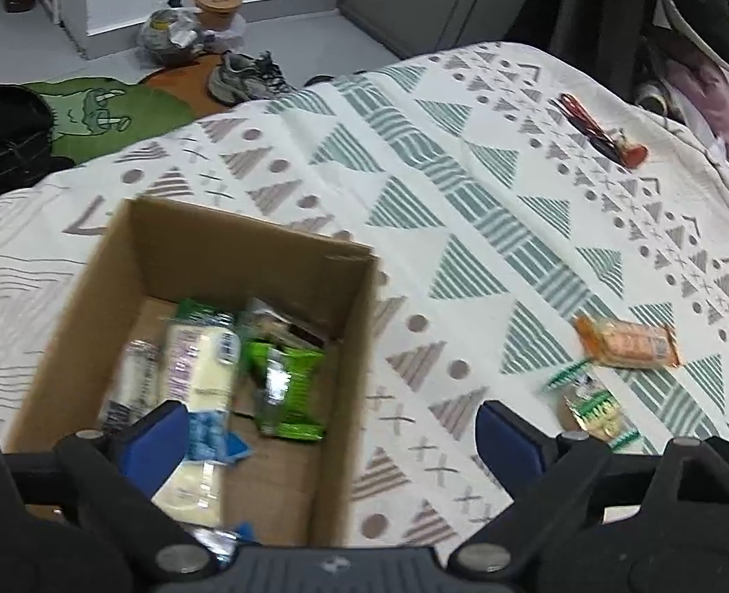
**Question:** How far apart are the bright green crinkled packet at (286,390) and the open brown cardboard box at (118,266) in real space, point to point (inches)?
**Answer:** 4.9in

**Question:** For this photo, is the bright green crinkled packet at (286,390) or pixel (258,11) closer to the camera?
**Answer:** the bright green crinkled packet at (286,390)

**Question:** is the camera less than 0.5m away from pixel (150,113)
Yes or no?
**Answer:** no

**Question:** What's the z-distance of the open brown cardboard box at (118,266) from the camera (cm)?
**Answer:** 27.5cm

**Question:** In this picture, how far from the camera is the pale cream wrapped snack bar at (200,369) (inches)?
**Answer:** 10.3in

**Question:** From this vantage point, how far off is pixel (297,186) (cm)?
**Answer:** 43.0cm

